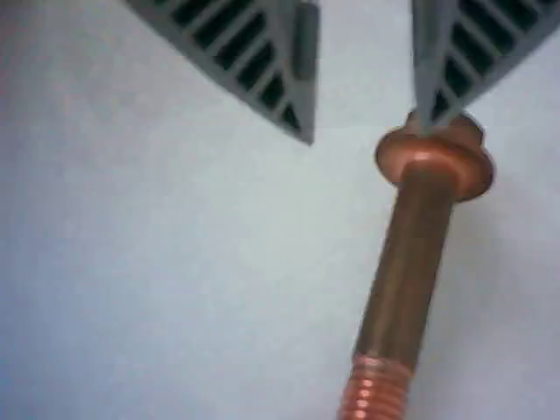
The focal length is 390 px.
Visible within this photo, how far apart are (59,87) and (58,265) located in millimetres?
80

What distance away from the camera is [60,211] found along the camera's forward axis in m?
0.16

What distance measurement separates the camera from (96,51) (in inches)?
5.36

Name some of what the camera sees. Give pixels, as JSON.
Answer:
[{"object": "bolt", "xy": [421, 255]}]

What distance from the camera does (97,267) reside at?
181 millimetres

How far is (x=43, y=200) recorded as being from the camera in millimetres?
160

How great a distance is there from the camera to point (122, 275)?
18.5 cm

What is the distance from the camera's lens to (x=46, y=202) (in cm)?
16.1

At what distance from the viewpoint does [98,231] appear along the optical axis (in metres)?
0.17

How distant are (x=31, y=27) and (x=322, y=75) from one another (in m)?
0.10

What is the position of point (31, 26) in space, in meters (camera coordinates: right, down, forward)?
(-0.081, -0.059, 0.128)

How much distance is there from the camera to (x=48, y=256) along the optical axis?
0.17 meters

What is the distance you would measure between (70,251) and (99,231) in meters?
0.02

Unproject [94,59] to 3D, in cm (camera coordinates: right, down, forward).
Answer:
(-6.4, -5.2, 13.7)
